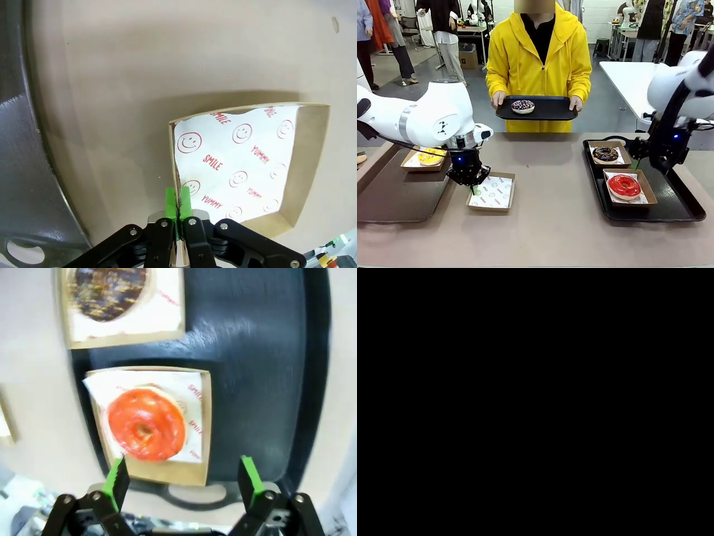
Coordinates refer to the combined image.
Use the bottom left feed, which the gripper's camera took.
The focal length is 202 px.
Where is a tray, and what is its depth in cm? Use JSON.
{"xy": [251, 351], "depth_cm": 19.6}
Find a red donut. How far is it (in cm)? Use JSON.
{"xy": [147, 424], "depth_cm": 21.6}
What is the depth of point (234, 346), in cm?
19.7
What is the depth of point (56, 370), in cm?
26.1
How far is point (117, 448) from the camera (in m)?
0.252
